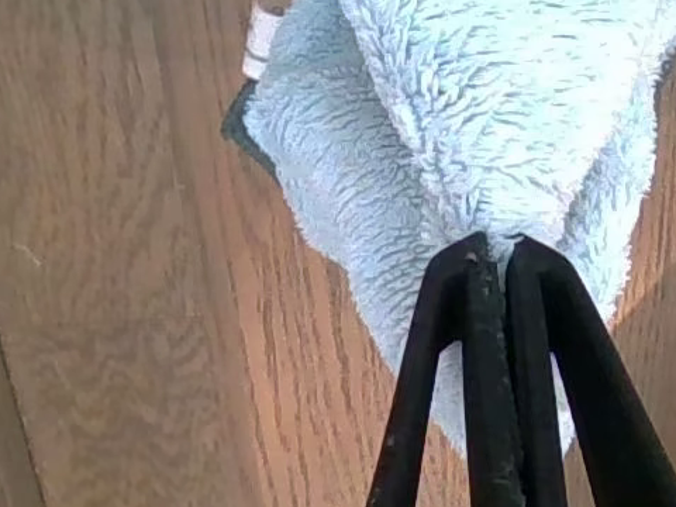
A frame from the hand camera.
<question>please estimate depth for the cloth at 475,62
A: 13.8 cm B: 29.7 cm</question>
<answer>A</answer>
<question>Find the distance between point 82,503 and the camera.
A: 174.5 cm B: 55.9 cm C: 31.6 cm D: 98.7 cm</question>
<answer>B</answer>
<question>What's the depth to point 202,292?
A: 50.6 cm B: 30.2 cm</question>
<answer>A</answer>
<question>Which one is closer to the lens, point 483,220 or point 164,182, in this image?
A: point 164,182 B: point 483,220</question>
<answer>B</answer>
